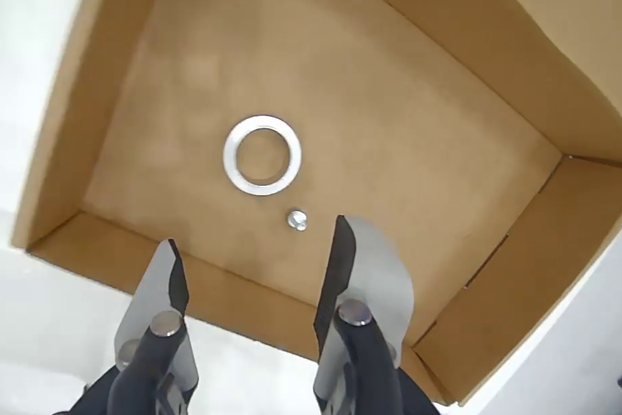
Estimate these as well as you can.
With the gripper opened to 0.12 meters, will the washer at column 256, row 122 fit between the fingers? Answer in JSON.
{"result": true}

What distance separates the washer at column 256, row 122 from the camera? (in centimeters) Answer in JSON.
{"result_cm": 20.6}

